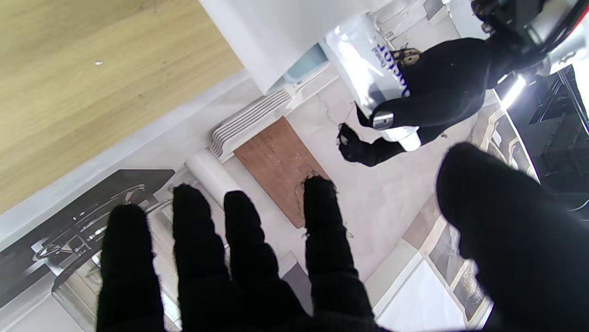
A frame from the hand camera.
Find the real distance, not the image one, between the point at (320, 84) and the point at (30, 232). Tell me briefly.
I'd say 0.693 m.
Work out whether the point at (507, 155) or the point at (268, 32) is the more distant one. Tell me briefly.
The point at (507, 155).
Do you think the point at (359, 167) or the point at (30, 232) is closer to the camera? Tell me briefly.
The point at (30, 232), it seems.
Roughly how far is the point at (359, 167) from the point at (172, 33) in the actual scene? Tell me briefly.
~0.560 m
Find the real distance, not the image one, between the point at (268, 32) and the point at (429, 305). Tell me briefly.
approx 0.831 m
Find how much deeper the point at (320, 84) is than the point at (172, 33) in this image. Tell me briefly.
My estimate is 0.414 m.
